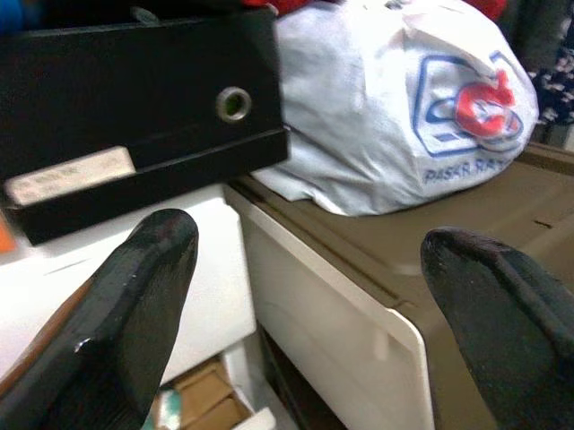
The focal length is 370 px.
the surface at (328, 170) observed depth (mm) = 378
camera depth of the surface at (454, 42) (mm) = 331
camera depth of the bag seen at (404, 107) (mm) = 337
